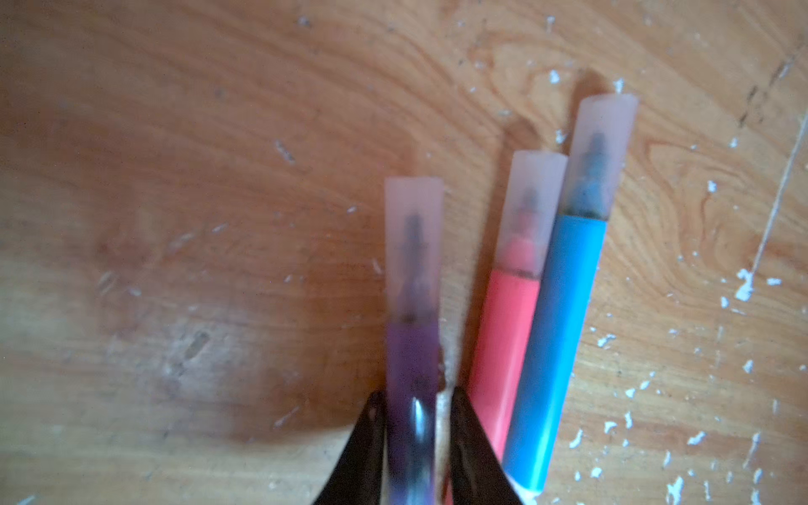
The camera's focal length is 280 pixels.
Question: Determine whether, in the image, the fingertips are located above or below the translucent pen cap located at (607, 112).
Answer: In the image, the fingertips are below the translucent pen cap located at (607, 112).

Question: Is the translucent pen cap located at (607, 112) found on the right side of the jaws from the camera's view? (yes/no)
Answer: Yes

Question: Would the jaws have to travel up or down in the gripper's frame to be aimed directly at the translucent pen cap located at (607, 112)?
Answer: It's up.

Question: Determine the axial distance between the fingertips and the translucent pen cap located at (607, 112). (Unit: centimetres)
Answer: 3.6 cm more.

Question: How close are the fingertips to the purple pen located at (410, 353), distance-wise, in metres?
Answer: The gap is 0.023 m.

